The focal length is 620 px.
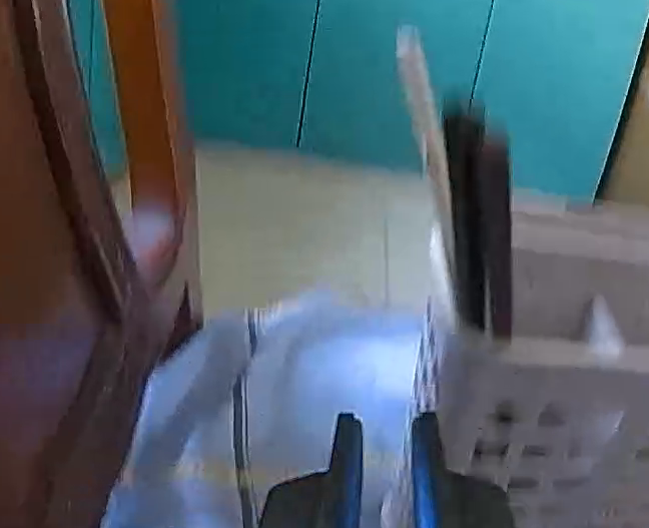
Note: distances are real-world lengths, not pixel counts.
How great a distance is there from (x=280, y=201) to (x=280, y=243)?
184 millimetres

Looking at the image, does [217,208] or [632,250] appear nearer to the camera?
[632,250]

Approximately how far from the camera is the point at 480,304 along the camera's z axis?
0.165 m

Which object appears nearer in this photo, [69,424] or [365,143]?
[69,424]

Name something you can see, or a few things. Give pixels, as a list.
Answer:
- basket [611,427]

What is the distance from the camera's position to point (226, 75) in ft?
4.819

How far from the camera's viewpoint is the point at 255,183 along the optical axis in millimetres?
1509

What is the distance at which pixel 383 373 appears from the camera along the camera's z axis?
0.374 meters

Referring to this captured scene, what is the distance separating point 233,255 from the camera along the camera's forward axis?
1234 mm

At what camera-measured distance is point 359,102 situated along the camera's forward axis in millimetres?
1492

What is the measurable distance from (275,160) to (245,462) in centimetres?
135.2

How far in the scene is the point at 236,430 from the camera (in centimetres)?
31.6

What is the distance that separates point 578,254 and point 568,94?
4.567 feet

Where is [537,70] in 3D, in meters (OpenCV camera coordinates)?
(0.518, -0.484, 1.409)

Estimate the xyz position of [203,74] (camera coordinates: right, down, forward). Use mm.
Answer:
(-307, -470, 1470)

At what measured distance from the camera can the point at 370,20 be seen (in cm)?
138.0

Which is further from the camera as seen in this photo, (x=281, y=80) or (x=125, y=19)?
(x=281, y=80)

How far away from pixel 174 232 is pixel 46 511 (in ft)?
0.540
